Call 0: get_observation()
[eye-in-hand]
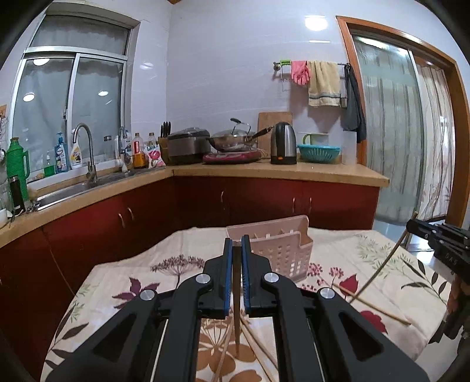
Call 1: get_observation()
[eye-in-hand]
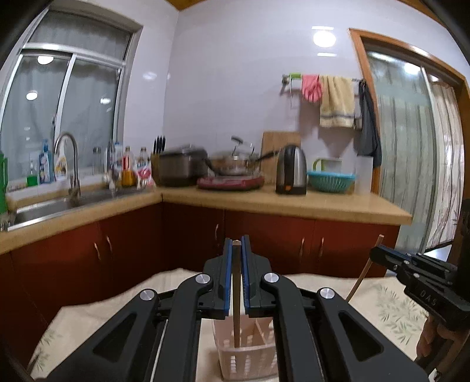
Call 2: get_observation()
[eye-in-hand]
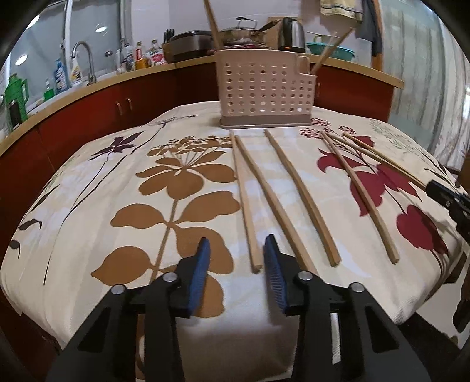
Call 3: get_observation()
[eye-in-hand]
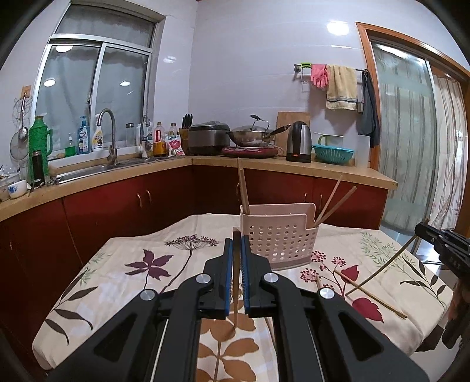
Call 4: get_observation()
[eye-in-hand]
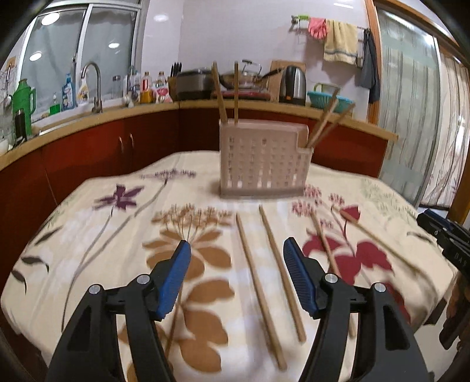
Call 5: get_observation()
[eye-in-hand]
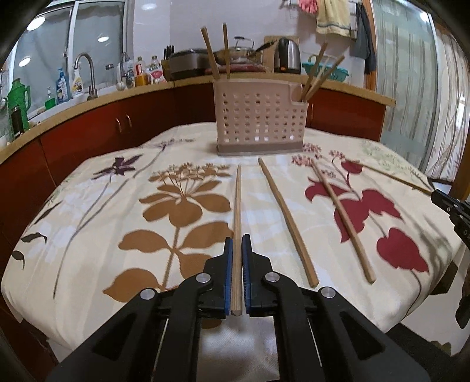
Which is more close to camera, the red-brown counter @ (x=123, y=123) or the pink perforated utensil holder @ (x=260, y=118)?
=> The pink perforated utensil holder
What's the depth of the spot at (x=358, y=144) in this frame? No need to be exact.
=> Around 448 millimeters
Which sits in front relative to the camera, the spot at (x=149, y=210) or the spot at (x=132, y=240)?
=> The spot at (x=132, y=240)
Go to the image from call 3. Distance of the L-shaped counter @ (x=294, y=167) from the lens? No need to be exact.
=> Around 807 millimeters
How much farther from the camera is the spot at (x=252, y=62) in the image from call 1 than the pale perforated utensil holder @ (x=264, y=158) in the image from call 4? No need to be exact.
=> 778 millimeters
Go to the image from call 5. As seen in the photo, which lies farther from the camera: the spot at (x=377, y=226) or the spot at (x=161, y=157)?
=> The spot at (x=161, y=157)
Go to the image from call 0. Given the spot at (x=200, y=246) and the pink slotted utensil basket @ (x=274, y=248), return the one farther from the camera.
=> The spot at (x=200, y=246)
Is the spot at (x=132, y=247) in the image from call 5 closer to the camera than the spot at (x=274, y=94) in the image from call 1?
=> Yes
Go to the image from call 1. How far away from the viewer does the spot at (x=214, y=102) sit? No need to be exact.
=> Around 1282 millimeters
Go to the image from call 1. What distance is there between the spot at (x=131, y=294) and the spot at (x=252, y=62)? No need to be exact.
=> Around 1562 millimeters
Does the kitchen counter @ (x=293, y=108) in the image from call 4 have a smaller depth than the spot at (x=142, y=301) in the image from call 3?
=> No
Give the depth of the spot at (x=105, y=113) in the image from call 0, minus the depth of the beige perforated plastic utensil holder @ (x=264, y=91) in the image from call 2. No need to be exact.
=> 844 millimeters
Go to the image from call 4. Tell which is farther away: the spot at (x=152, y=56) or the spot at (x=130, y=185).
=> The spot at (x=152, y=56)
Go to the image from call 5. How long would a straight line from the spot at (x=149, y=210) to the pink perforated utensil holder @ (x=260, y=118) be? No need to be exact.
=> Around 245 millimeters
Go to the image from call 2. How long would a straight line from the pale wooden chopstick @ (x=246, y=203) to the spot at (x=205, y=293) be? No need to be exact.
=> Around 88 millimeters
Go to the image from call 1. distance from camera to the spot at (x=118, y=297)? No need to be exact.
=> Around 404 millimeters
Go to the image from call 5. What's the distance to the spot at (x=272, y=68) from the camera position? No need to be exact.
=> Around 1001 millimeters
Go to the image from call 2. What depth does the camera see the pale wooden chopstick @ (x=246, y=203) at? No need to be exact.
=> Around 165 millimeters
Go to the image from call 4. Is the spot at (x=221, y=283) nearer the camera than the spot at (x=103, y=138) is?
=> Yes
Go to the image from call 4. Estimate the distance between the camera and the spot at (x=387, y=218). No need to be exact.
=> Around 318 millimeters
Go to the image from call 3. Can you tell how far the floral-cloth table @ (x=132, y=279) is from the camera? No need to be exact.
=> Around 339 millimeters
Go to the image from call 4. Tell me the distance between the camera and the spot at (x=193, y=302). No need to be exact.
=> Around 171 millimeters
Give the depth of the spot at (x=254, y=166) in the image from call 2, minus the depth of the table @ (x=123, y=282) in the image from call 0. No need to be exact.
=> -166 millimeters
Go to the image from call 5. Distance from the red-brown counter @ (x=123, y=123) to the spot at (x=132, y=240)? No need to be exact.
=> Around 749 millimeters
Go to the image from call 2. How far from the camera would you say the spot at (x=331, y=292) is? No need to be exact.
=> Around 67 millimeters
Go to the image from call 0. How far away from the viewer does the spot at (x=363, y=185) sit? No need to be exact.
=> Around 652 millimeters
